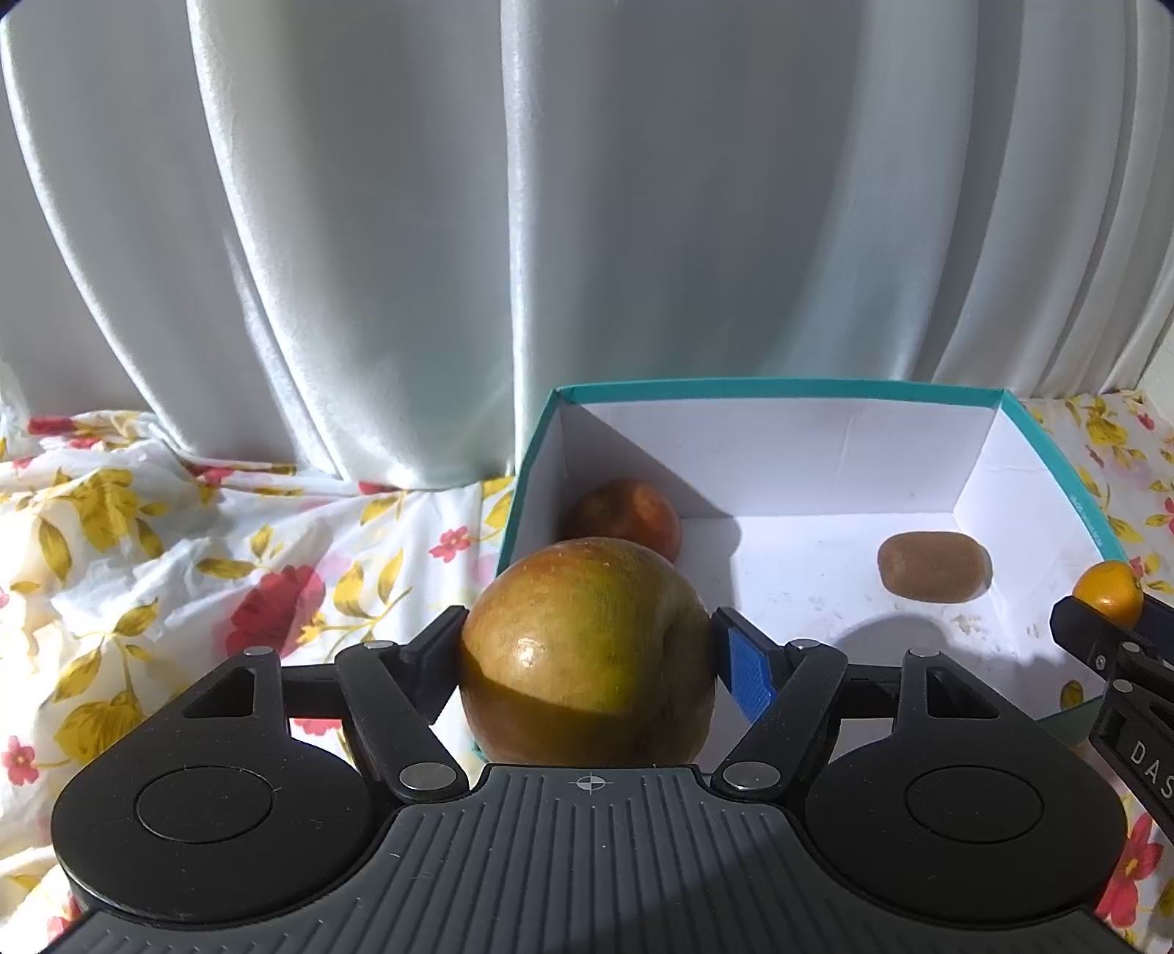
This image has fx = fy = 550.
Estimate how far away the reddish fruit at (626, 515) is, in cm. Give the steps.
True span ≈ 6.2 cm
Opposite edges: (574, 504), (680, 527)
Apparent span = sqrt((680 - 574)^2 + (527 - 504)^2) = 108 px
Distance = focal length * true span / apparent span = 550 * 6.2 / 108 = 31.6 cm
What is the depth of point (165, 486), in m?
0.332
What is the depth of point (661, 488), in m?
0.346
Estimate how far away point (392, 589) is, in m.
0.343
